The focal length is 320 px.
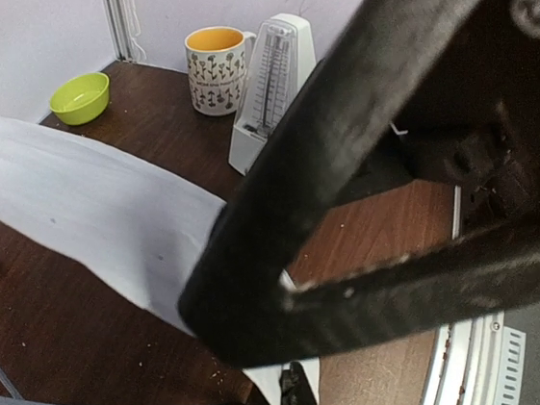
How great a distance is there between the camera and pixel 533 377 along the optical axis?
0.258m

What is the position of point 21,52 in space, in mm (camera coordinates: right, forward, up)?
(-441, 418, 268)

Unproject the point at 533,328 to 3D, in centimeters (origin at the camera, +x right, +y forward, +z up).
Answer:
(33.4, 29.5, -15.9)

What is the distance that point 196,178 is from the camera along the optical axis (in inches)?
16.55

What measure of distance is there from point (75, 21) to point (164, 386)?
2.141 ft

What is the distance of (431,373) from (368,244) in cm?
16.6

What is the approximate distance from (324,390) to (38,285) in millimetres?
346

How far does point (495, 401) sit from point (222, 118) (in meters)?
0.532

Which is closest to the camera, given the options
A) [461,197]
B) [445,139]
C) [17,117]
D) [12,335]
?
[445,139]

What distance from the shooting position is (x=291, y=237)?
38mm

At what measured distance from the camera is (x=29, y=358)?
0.864 feet

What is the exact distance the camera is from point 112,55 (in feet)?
2.075

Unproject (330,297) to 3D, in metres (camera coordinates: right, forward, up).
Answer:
(0.008, 0.041, -0.012)

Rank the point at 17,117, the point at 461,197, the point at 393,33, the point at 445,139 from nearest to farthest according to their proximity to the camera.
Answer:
1. the point at 393,33
2. the point at 445,139
3. the point at 461,197
4. the point at 17,117

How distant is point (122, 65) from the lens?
1.968 feet

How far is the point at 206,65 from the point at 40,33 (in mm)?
356

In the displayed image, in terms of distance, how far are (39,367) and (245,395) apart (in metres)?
0.228

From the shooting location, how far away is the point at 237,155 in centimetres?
41.2

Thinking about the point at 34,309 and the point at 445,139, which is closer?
the point at 445,139

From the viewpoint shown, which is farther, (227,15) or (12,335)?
(227,15)

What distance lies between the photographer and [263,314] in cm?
4.1

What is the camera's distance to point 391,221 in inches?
15.33

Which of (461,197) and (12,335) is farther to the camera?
(461,197)
